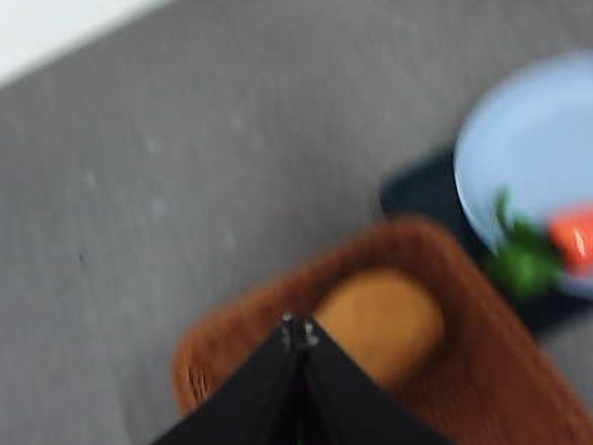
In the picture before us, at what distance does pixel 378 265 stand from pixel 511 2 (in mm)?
313

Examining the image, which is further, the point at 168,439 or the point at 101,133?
the point at 101,133

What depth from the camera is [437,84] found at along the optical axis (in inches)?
22.57

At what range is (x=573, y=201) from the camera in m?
0.479

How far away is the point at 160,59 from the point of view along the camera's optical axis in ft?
2.262

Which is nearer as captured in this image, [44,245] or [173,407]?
[173,407]

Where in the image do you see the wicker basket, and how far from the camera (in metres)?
[466,398], 0.418 metres

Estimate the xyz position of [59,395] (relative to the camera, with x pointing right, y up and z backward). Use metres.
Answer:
(-0.178, -0.130, -0.510)

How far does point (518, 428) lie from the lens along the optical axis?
1.275 feet

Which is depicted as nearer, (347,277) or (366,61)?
(347,277)

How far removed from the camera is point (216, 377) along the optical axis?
1.424 feet

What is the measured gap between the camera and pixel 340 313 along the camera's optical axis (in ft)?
1.317

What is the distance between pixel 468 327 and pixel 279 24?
39.0 centimetres

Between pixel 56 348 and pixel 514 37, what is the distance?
1.513ft

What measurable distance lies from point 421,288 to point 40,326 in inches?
12.26

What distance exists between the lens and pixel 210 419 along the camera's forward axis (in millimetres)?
91

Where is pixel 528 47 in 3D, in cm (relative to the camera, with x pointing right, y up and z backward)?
(19.8, 14.9, -56.9)

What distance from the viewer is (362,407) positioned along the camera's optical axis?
94 millimetres
